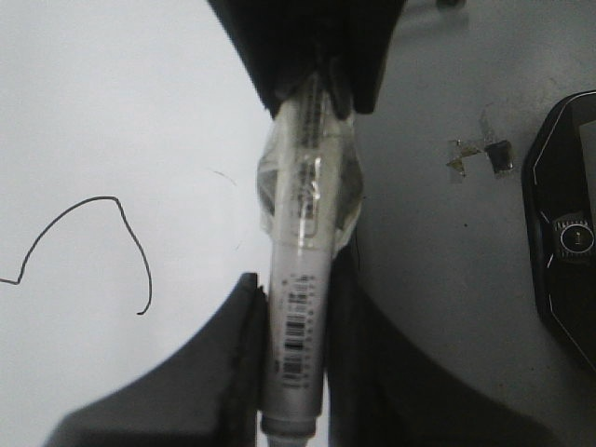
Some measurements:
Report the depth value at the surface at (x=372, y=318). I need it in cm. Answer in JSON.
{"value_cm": 9.8}
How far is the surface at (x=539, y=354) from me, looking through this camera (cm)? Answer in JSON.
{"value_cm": 96.1}
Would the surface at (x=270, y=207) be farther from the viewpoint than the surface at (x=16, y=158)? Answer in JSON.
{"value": false}
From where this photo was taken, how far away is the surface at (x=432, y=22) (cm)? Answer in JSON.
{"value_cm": 109.7}
